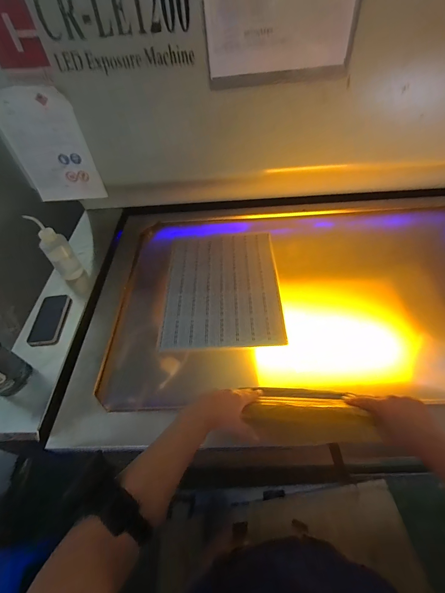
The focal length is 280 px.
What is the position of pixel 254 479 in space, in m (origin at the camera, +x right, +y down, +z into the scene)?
(0.133, 0.764, 1.183)

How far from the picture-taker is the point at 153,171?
0.772 m

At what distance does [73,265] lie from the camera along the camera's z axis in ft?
2.845

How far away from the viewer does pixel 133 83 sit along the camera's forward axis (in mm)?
642

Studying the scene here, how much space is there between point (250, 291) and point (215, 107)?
491 mm

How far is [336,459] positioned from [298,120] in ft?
2.594

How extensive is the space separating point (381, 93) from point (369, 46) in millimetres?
103

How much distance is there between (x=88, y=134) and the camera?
28.92 inches

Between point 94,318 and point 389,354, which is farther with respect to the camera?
point 389,354

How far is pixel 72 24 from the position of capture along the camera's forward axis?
0.570 metres

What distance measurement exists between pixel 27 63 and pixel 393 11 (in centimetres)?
77.0

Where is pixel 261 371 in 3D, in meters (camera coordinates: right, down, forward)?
(0.147, 0.285, 1.077)

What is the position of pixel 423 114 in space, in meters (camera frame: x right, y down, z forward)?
(0.490, -0.445, 0.693)

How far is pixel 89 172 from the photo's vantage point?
2.662 ft

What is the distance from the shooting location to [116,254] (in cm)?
97.5

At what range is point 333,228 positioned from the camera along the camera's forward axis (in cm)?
129.6

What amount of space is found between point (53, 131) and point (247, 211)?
69.7 centimetres

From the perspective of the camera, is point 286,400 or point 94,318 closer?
point 286,400

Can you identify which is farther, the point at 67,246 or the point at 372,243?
the point at 372,243

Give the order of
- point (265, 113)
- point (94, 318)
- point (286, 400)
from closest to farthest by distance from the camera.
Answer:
point (286, 400) < point (265, 113) < point (94, 318)

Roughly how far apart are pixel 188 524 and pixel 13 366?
36.89 inches

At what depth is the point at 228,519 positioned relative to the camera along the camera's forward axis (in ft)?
3.735

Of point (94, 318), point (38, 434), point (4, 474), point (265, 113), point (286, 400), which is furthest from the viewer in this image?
point (4, 474)
